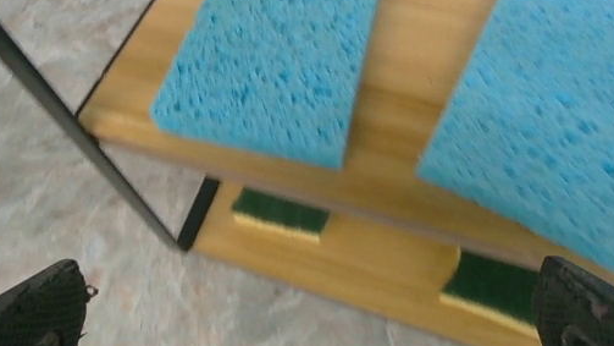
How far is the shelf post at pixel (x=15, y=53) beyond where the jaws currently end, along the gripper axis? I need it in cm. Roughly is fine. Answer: 7 cm
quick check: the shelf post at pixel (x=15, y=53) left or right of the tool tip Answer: left
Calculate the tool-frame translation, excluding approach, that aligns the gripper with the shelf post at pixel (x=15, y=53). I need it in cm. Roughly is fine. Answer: 10 cm to the left, then 2 cm up
